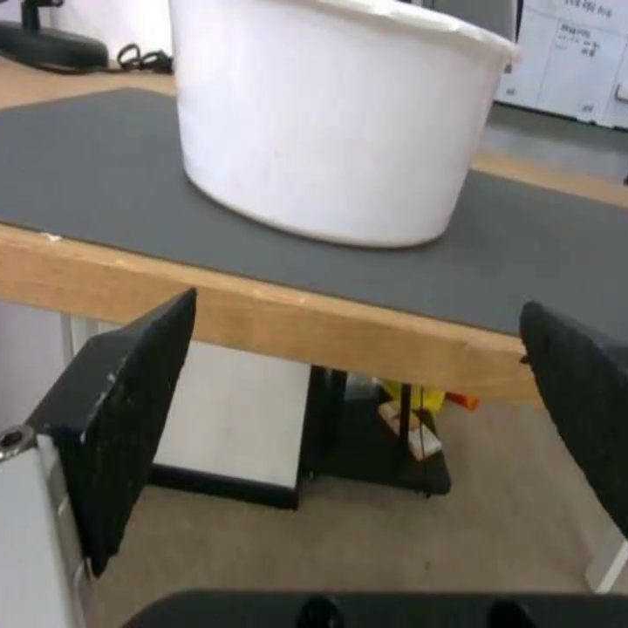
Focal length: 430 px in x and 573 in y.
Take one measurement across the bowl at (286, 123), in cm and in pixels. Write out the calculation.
Actual span ≈ 18.3 cm
Opposite edges: (179, 123), (484, 123)
Span in the image = 484 − 179 = 305 px
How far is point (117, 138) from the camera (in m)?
0.34
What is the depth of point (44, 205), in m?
0.22
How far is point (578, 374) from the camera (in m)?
0.10
